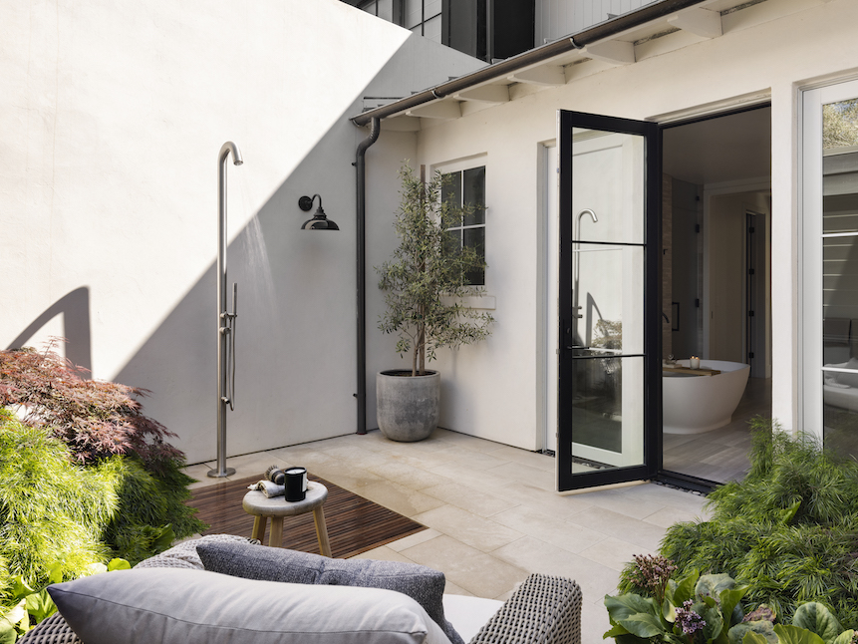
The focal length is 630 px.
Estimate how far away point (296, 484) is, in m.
2.326
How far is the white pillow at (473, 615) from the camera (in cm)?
158.2
